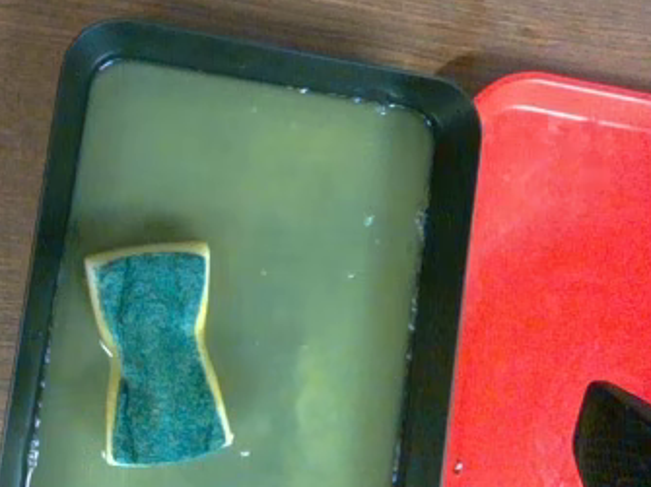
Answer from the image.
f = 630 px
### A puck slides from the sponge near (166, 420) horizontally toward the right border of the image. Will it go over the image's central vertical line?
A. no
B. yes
B

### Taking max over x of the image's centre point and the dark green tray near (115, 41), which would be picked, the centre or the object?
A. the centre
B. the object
A

